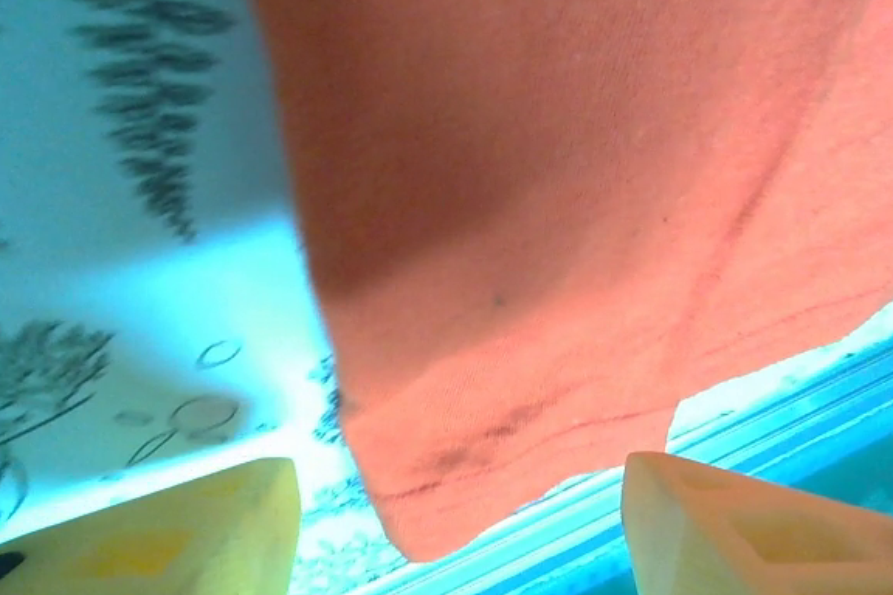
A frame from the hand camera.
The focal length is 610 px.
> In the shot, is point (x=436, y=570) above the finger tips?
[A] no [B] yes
[A] no
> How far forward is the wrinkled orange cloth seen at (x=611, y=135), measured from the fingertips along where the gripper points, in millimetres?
10 millimetres
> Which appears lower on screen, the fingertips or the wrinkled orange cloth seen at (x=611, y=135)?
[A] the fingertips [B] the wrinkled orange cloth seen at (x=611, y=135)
[A] the fingertips
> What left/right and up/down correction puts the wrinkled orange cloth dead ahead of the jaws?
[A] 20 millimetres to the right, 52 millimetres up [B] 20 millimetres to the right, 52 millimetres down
[A] 20 millimetres to the right, 52 millimetres up
